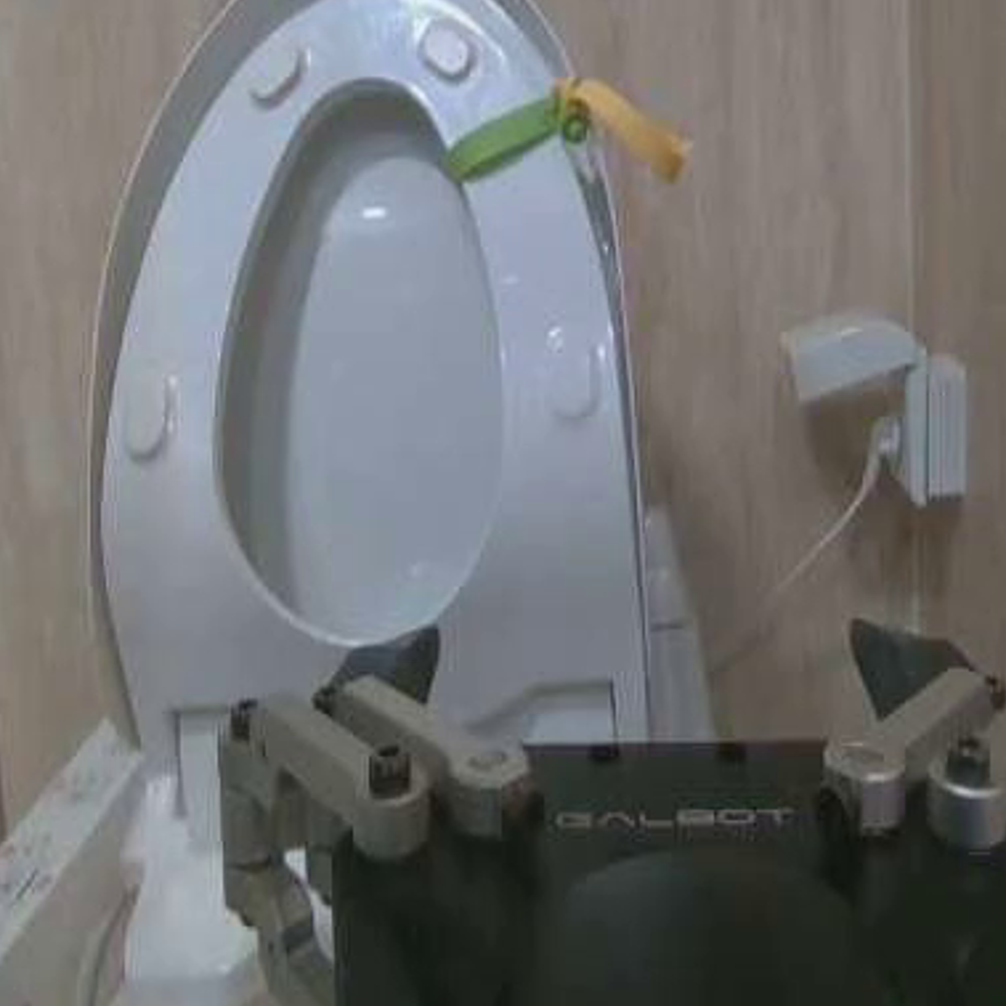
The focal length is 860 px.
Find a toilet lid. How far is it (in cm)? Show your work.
Location: (362, 426)
Endpoints: (97, 352), (619, 320)
Span in pixels = √((619 − 97)² + (352 − 320)²) = 523 px
Real span ≈ 36.7 cm
Depth = focal length × real span ÷ span in pixels = 860 × 36.7 ÷ 523 = 60.3 cm
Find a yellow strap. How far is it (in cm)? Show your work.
Location: (664, 149)
Endpoints: (558, 84), (682, 160)
Span in pixels = √((682 − 558)² + (160 − 84)²) = 145 px
Real span ≈ 9.5 cm
Depth = focal length × real span ÷ span in pixels = 860 × 9.5 ÷ 145 = 56.3 cm
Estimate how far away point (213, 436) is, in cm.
58.7
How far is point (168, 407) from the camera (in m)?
0.591
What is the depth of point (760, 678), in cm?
91.2
